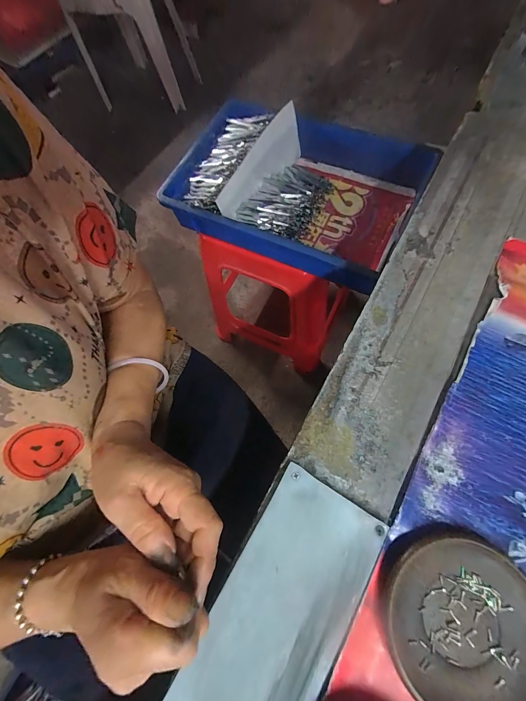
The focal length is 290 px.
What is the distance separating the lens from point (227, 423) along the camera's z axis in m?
0.39

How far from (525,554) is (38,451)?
0.39 m

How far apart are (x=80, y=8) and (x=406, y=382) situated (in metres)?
2.02

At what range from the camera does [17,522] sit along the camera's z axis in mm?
217

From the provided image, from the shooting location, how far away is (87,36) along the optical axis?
1.38m

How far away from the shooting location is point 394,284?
31.3 centimetres

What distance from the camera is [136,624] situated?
0.17 meters

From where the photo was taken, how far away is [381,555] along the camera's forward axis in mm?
226

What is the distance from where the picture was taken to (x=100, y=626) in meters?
0.17

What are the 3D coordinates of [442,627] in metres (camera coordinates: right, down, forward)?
(0.135, 0.206, 0.210)

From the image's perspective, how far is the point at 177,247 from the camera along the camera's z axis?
124.0 centimetres

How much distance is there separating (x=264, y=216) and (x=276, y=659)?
53.5 centimetres

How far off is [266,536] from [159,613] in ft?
0.30

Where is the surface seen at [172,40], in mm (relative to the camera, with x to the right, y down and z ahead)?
(-427, -1480, 1410)

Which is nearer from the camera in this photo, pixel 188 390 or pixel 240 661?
pixel 240 661

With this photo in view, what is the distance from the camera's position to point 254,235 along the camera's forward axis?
484mm

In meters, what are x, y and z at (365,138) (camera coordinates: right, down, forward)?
(0.197, -0.401, 0.549)

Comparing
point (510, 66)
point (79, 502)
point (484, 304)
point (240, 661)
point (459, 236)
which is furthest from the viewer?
point (510, 66)

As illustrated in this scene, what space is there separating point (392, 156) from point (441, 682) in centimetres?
71.6

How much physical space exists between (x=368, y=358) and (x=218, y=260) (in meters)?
0.43

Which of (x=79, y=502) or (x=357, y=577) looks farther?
(x=79, y=502)

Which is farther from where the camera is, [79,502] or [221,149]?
[221,149]

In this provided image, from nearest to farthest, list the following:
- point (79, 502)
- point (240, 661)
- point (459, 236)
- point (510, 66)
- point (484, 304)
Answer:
point (240, 661)
point (79, 502)
point (484, 304)
point (459, 236)
point (510, 66)
